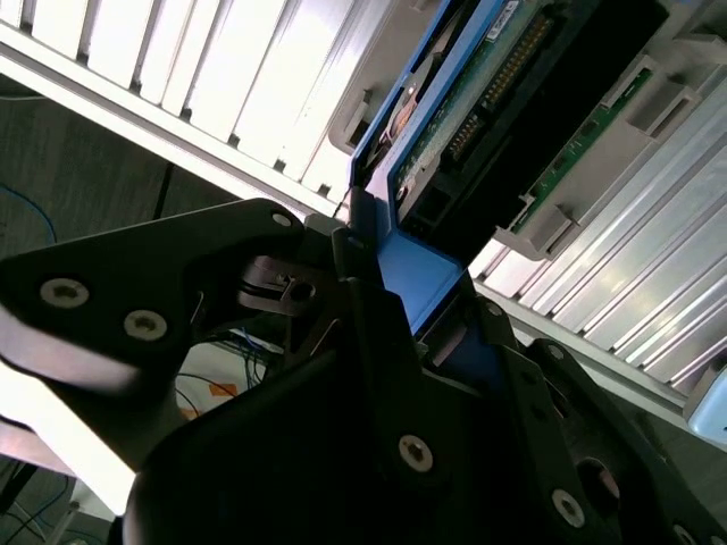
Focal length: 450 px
<question>I need to know if the point at [366, 40] is closer than 10 centimeters to the camera. Write 1 for yes and 0 for no.</question>
<answer>0</answer>
<question>Please verify whether the lens is less than 200 centimeters from the point at [66, 141]. Write 1 for yes and 0 for no.</question>
<answer>1</answer>
<question>What depth does the camera see the point at [261, 70] at? Tell me briefly.</question>
<answer>32.2 centimeters from the camera.</answer>
<question>is the point at [379, 466] closer than 3 centimeters to the camera
Write 1 for yes and 0 for no.</question>
<answer>0</answer>
<question>Need depth of the point at [584, 159] from the camera. Tell me briefly.</question>
<answer>33.4 centimeters, roughly.</answer>
<question>Depth of the point at [32, 166] from the viewer? Answer in a sentence.</question>
<answer>The depth is 125.7 centimeters.</answer>
